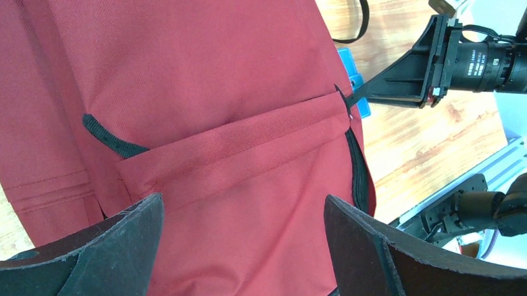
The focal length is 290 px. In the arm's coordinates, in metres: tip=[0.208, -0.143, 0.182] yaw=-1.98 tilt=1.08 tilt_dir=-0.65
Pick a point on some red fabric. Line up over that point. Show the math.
Red fabric: at (203, 77)
Going straight down, the gripper lands at: (200, 200)
Error right in the image ~ -0.002 m
Error up in the image ~ 0.095 m
Image right, in the arm's axes = (cos(yaw), sin(yaw)) = (cos(-1.98), sin(-1.98)) = (-0.398, -0.917)
Image up, in the arm's axes = (-sin(yaw), cos(yaw)) = (0.917, -0.398)
Move = error right * image right + error up * image up = -0.002 * (-0.398, -0.917) + 0.095 * (0.917, -0.398) = (0.088, -0.036) m
Goal = tip + move = (0.208, -0.143) + (0.088, -0.036) = (0.296, -0.179) m
Distance to move = sqrt(0.088**2 + (-0.036)**2) = 0.095 m
Lined up already (within 0.02 m)? 0.095 >= 0.02, so no
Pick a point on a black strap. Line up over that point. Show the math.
Black strap: at (126, 149)
Going straight down, the gripper lands at: (200, 200)
Error right in the image ~ -0.055 m
Error up in the image ~ 0.031 m
Image right, in the arm's axes = (cos(yaw), sin(yaw)) = (cos(-1.98), sin(-1.98)) = (-0.398, -0.917)
Image up, in the arm's axes = (-sin(yaw), cos(yaw)) = (0.917, -0.398)
Move = error right * image right + error up * image up = -0.055 * (-0.398, -0.917) + 0.031 * (0.917, -0.398) = (0.050, 0.038) m
Goal = tip + move = (0.208, -0.143) + (0.050, 0.038) = (0.258, -0.105) m
Distance to move = sqrt(0.050**2 + 0.038**2) = 0.063 m
Lined up already (within 0.02 m)? 0.063 >= 0.02, so no
